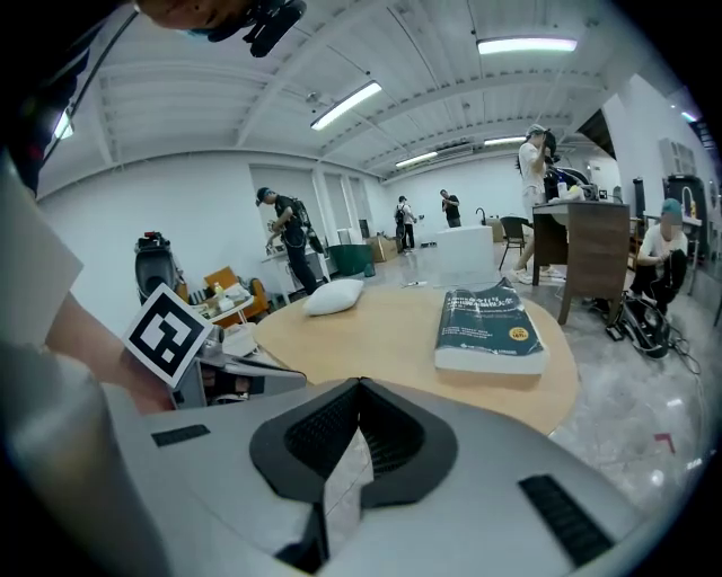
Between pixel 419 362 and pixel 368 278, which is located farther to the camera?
pixel 368 278

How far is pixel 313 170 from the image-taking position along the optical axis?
10.543 feet

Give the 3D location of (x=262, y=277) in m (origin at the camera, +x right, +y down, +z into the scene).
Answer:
(-1.623, -0.251, 2.517)

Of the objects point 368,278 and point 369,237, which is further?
point 369,237

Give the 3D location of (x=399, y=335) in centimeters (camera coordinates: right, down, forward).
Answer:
(8.8, 9.9, 38.7)

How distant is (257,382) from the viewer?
14.3 centimetres

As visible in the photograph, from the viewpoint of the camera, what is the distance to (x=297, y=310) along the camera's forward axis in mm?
714

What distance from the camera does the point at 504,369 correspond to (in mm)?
199

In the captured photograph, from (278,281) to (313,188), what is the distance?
2370 mm

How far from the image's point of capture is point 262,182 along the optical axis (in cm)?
245.1

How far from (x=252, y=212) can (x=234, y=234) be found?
484 mm

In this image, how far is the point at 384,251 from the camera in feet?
13.997

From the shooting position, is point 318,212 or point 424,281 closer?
point 424,281

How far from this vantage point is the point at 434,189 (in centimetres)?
434.2

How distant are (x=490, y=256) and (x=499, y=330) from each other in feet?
7.084

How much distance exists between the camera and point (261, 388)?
0.145 m

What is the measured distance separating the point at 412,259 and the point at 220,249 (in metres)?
3.583

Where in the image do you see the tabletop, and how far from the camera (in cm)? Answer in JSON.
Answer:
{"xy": [371, 328], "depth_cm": 44.4}
